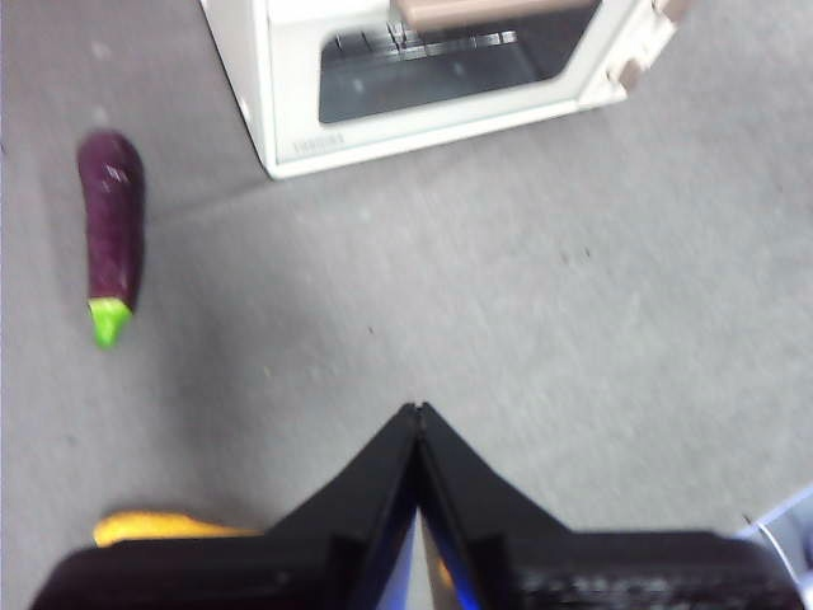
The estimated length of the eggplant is 16.0 centimetres.
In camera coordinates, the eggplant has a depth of 42.6 centimetres.
